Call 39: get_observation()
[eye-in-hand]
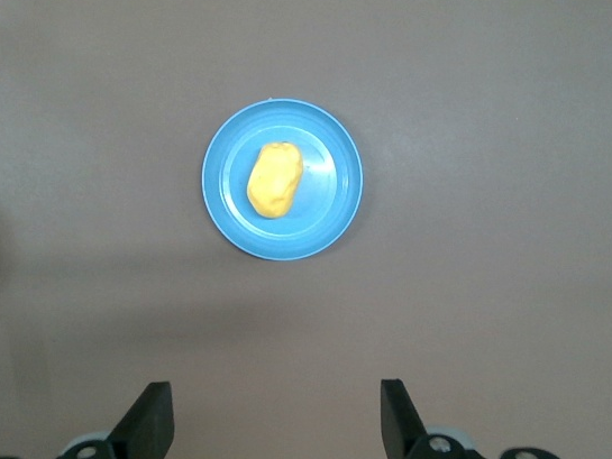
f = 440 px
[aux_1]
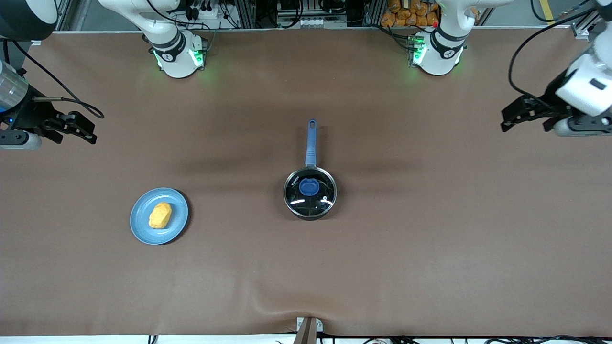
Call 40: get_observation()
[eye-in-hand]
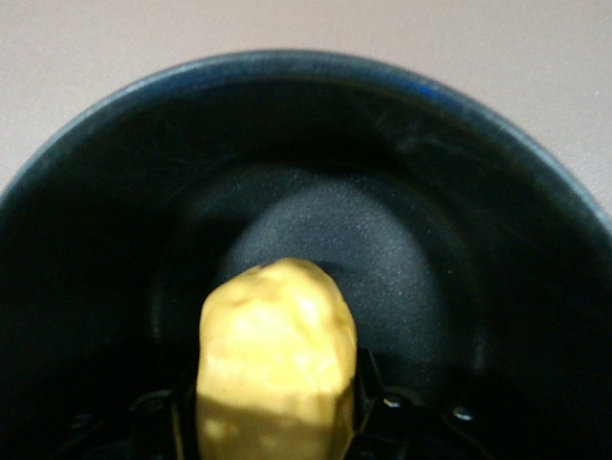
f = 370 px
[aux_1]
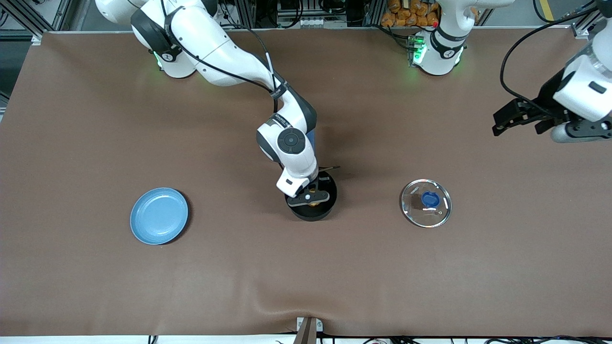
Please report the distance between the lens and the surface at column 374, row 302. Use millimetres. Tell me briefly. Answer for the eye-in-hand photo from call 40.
165 millimeters or so.
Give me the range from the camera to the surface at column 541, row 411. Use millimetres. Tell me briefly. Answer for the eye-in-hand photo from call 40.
It's roughly 118 millimeters from the lens.
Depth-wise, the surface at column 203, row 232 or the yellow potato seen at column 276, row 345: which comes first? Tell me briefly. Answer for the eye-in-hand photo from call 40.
The yellow potato seen at column 276, row 345 is in front.
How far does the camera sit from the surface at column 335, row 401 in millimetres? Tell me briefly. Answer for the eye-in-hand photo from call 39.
I'd estimate 578 millimeters.
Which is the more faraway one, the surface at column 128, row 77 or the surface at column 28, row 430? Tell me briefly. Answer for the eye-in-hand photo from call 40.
Farther: the surface at column 128, row 77
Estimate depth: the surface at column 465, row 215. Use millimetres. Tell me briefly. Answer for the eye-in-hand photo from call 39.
Roughly 560 millimeters.
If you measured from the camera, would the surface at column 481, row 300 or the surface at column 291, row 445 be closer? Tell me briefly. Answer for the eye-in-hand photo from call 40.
I'd say the surface at column 291, row 445.
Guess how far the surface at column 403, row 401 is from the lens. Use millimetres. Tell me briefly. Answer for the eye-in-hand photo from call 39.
133 millimeters, roughly.
